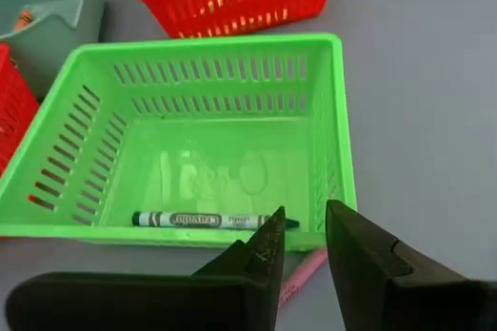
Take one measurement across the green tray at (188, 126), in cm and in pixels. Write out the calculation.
Real span ≈ 14.9 cm
Opposite edges: (22, 142), (348, 142)
Apparent span = 348 - 22 = 326 px
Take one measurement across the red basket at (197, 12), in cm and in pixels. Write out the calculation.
Real span ≈ 12.9 cm
Opposite edges: (153, 13), (318, 13)
Apparent span = 318 - 153 = 165 px
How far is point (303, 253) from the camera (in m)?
0.16
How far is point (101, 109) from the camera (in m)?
0.19
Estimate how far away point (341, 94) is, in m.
0.14
